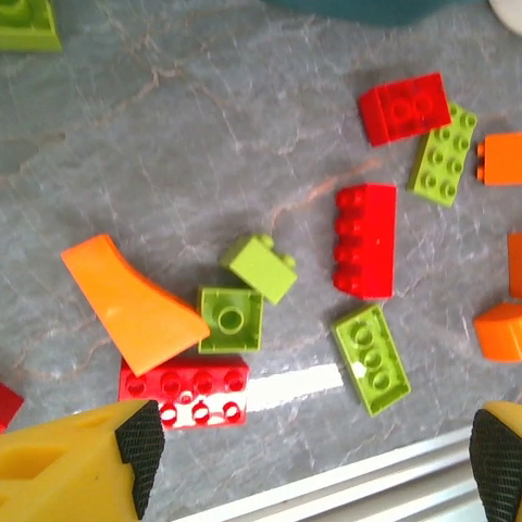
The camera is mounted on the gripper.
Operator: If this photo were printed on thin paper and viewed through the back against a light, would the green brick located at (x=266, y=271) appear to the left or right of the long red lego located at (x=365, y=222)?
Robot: Right.
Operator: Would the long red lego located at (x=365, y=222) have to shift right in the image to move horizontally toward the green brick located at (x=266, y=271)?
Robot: No.
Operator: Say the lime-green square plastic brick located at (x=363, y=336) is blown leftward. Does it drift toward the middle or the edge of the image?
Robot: The middle.
